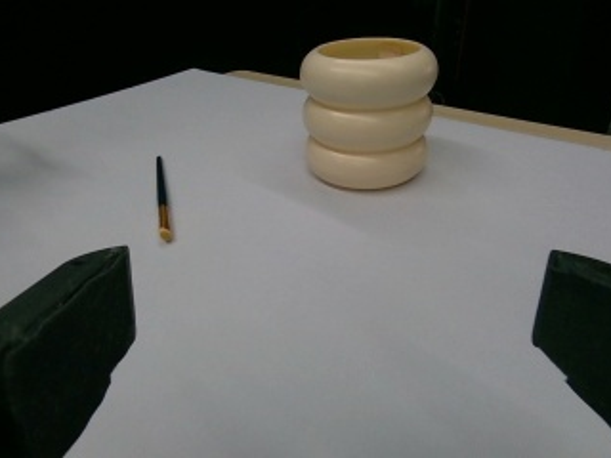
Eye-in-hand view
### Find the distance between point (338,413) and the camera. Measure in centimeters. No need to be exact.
Point (338,413) is at a depth of 18 centimetres.

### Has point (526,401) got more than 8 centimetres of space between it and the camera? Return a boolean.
true

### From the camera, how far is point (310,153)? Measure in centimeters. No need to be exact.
Point (310,153) sits 34 centimetres from the camera.

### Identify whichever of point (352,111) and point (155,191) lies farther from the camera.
Out of point (352,111) and point (155,191), the one further from the camera is point (155,191).

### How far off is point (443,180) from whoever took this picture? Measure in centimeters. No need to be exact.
The camera sees point (443,180) at a depth of 34 centimetres.

